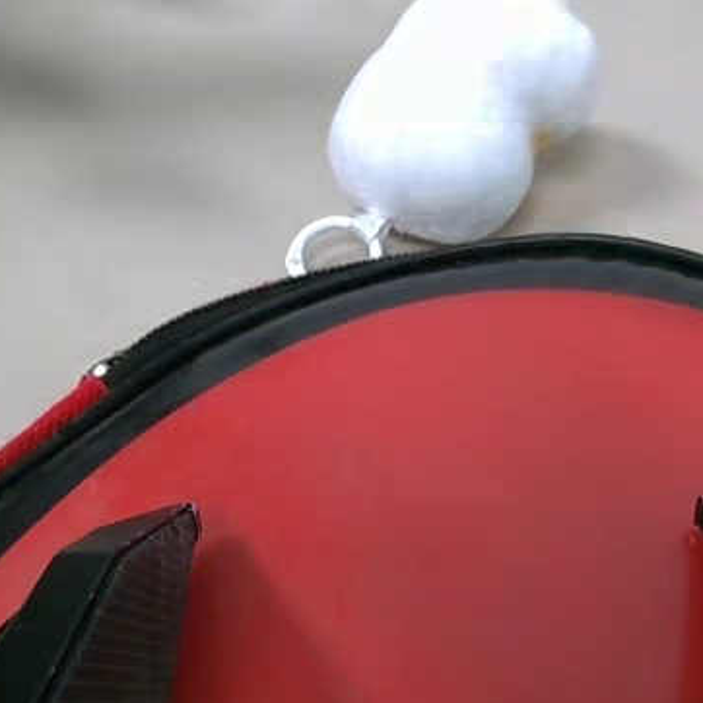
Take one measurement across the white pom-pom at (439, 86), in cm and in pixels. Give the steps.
True size ≈ 3.9 cm
Edge pixels: (385, 44), (533, 161)
Apparent size = √((533 - 385)² + (161 - 44)²) = 189 px
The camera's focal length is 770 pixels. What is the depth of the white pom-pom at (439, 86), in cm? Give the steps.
Distance = focal length × true size / apparent size = 770 × 3.9 / 189 = 15.9 cm
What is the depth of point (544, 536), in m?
0.105
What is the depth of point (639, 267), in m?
0.138
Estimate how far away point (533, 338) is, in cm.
12.8
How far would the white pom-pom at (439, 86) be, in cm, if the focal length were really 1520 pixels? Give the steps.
Distance = focal length × true size / apparent size = 1520 × 3.9 / 189 = 31.4 cm
